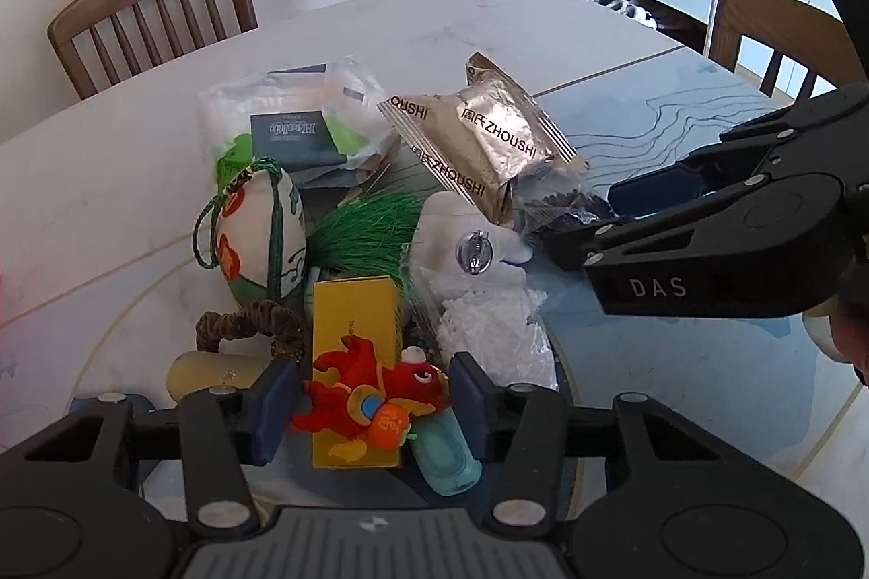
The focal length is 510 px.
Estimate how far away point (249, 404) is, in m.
0.103
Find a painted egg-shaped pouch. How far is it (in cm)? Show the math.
Pixel: (260, 235)
Opposite edges: (245, 168), (253, 301)
Apparent size = √((253 - 245)² + (301 - 168)²) = 133 px
True size ≈ 5.9 cm
Distance = focal length · true size / apparent size = 510 · 5.9 / 133 = 22.6 cm
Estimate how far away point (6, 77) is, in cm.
91.7
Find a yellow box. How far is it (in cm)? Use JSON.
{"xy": [361, 305], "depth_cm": 18.7}
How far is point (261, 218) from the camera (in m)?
0.210
